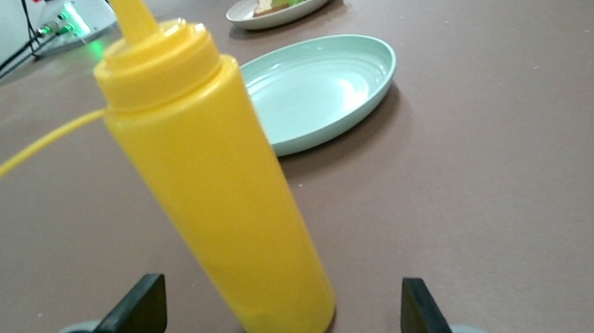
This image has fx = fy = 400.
Where does the yellow squeeze bottle seen at (213, 190) sit, left or right, with respect to the gripper?
left
How much do I need to move up or down, in my own frame, to center the gripper on the yellow squeeze bottle seen at (213, 190)? Give it in centimetres. Round it. Use signs: + is up.
5
